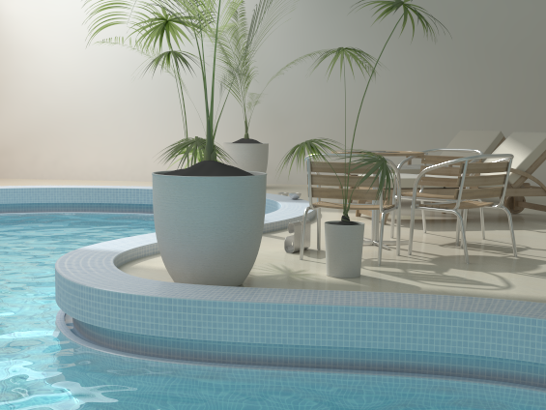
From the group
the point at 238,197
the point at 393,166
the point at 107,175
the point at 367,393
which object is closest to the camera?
the point at 367,393

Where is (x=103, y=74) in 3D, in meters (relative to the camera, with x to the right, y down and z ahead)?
(-2.67, -2.05, 13.47)

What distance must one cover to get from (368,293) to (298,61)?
783cm

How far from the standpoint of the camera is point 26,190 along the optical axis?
1099 cm

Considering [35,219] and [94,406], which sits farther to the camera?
[35,219]

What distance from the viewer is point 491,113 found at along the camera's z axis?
12721 millimetres

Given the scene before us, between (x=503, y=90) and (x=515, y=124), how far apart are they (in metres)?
0.52

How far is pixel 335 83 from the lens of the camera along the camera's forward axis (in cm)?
1299

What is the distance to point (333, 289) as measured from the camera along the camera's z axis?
4.87 metres

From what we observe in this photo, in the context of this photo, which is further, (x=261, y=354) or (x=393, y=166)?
(x=393, y=166)

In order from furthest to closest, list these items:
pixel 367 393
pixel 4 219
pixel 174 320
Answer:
pixel 4 219, pixel 174 320, pixel 367 393

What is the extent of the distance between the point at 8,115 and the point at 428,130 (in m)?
6.67

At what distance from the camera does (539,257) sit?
6173 millimetres

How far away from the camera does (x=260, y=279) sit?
5.13 metres

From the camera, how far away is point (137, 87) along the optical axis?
13411 millimetres

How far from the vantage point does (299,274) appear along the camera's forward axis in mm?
5347

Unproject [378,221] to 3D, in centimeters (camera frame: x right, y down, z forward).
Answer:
(81, 13, 666)

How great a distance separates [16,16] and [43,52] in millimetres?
723

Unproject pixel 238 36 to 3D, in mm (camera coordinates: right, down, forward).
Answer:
(-509, -2448, 12486)

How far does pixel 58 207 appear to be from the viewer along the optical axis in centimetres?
1121

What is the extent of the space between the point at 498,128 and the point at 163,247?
8.95 meters

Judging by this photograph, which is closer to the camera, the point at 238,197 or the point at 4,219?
the point at 238,197

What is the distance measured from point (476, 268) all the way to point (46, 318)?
2.77 meters
